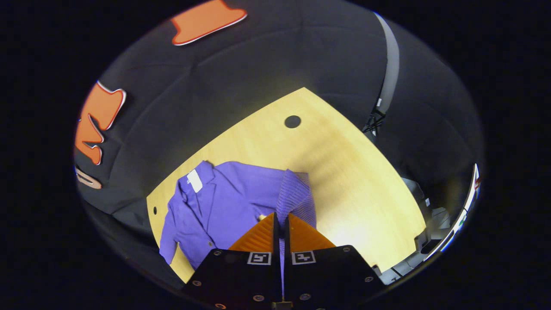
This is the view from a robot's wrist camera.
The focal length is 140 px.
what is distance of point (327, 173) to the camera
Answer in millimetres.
Measured from the camera, point (327, 173) is 321 millimetres away.
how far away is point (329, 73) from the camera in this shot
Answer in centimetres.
The z-distance from the camera to point (329, 73) is 40.7 centimetres.
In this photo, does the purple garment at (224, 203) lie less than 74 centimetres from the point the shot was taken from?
yep
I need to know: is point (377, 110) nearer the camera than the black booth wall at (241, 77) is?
nope
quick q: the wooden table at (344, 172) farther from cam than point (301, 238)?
yep
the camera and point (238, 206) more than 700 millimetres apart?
nope
